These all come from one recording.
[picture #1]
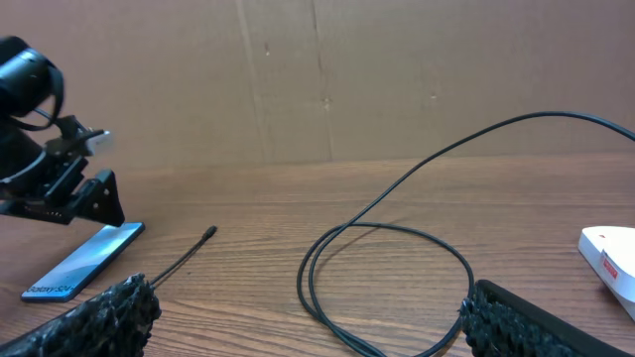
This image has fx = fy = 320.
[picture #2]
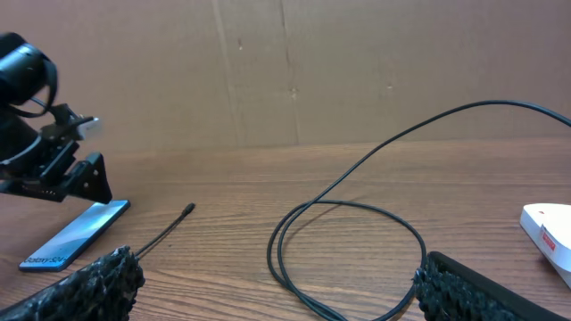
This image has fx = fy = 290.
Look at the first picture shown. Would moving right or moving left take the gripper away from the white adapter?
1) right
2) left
2
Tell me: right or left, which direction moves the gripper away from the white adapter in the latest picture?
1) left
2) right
1
